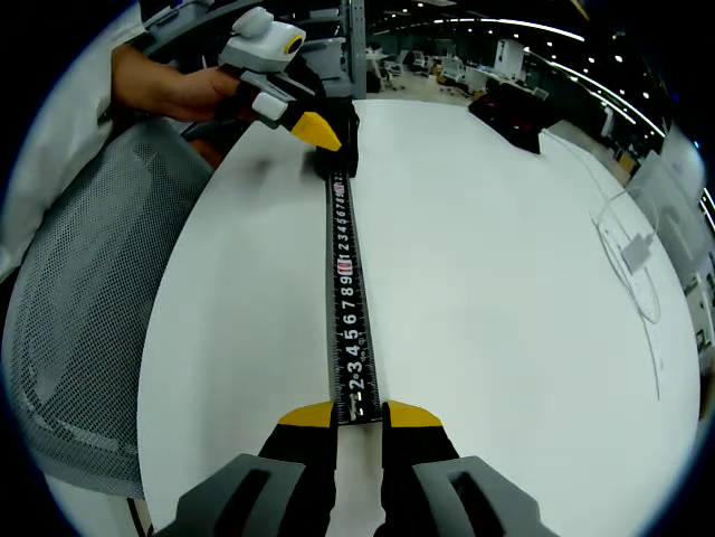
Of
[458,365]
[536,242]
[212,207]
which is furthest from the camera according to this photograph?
[212,207]

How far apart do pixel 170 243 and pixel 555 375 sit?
1.399ft

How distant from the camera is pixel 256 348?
14.8cm

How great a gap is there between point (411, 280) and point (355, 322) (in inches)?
2.35

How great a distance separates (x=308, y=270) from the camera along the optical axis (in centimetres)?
18.1

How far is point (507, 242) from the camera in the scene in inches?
7.77

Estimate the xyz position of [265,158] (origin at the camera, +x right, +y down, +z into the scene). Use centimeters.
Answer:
(-13.9, -18.2, 28.8)

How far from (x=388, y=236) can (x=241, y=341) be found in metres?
0.144

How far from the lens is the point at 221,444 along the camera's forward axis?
0.363 ft

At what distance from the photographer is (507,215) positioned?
0.717 ft

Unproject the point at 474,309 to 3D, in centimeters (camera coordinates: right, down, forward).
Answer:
(8.5, 1.9, 16.2)

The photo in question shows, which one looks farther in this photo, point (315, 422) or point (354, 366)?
point (354, 366)

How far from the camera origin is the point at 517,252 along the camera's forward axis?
19.1 centimetres

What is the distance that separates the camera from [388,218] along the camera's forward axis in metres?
0.210

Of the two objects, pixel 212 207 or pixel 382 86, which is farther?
pixel 382 86

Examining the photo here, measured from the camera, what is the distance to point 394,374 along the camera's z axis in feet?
0.460

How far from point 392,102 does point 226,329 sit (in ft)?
1.840

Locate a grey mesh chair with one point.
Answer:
(77, 336)
